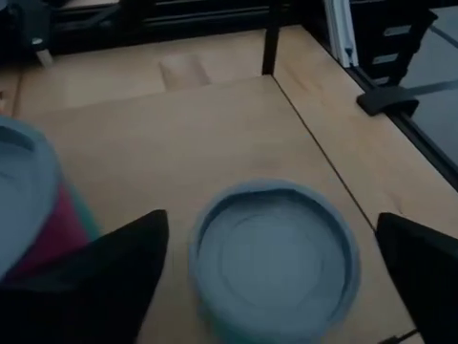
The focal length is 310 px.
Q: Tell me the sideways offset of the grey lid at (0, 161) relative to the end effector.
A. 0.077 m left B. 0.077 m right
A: A.
